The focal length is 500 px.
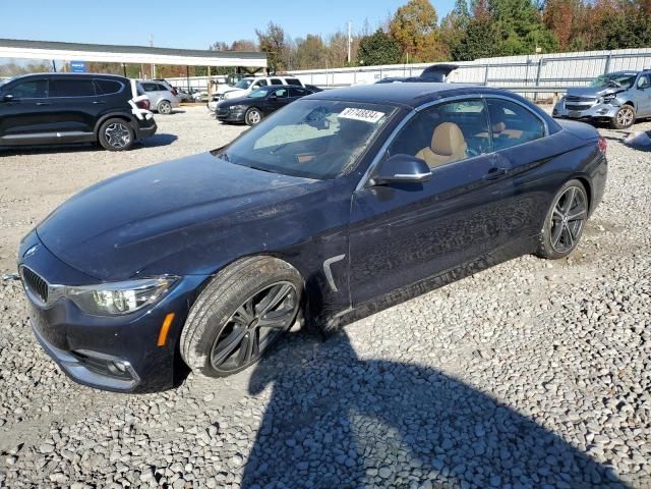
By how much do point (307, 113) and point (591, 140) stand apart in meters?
2.72

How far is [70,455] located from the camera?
2.38 m

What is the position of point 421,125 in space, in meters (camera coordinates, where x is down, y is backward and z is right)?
(-0.84, -3.52, 0.68)

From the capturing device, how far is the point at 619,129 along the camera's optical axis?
1377 cm

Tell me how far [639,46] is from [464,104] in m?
42.2

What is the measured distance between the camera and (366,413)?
8.66 ft

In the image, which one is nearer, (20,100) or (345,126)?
(345,126)

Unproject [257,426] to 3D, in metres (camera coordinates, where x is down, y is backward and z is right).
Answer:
(0.94, -2.58, -0.35)

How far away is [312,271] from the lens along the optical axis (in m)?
2.96

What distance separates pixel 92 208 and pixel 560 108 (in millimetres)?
14662

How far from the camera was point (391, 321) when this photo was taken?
3.56 metres

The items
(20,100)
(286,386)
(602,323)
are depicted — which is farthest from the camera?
(20,100)

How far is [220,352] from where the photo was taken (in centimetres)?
275

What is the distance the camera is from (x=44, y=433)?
254cm

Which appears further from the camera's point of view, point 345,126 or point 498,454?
point 345,126

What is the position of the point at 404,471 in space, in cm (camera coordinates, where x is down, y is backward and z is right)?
(102, -226, 36)

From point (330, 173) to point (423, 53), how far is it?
58.1 m

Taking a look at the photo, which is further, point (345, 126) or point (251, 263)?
point (345, 126)

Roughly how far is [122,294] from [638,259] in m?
4.44

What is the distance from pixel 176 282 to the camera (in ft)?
8.17

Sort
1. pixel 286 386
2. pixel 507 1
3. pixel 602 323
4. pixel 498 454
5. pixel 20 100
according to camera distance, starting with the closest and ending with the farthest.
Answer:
pixel 498 454
pixel 286 386
pixel 602 323
pixel 20 100
pixel 507 1

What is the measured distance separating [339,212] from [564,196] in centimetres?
250

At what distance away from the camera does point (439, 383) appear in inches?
113
